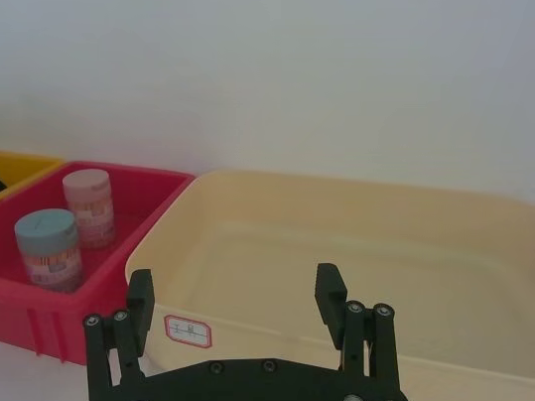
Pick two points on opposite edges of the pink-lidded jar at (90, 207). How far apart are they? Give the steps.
True size: about 8.8 cm
Edge pixels: (84, 170), (97, 248)
Size in the image = sqrt((97 - 84)^2 + (248 - 170)^2) = 79 px
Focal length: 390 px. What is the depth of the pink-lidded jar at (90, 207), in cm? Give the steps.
Distance from the camera = focal length * true size / size in the image = 390 * 8.8 / 79 = 43.4 cm
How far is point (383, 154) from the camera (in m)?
0.42
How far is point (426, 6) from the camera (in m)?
0.35
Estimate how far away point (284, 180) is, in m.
0.45
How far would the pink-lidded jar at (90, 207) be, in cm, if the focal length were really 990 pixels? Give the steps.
Distance from the camera = focal length * true size / size in the image = 990 * 8.8 / 79 = 110.3 cm
